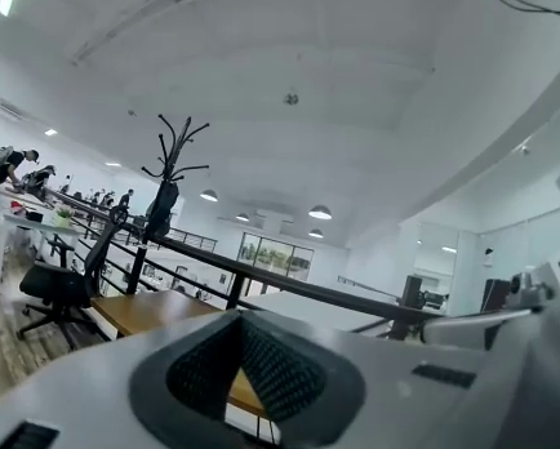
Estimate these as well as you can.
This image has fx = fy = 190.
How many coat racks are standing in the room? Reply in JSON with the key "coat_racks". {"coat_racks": 1}
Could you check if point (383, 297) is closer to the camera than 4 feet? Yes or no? No
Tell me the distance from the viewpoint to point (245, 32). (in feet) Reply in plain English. Around 6.1 feet.
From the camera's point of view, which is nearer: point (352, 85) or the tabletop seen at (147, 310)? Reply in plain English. The tabletop seen at (147, 310), it seems.
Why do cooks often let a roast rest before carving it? Resting helps the meat hold on to its juices when it is cut.
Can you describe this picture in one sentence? It is a tilted, wide-angle view of a bright, white-walled office-like space with a dark railing, a wooden table, a black office chair and some people in the background at the left, with part of a pale device with a black-rimmed opening up close.
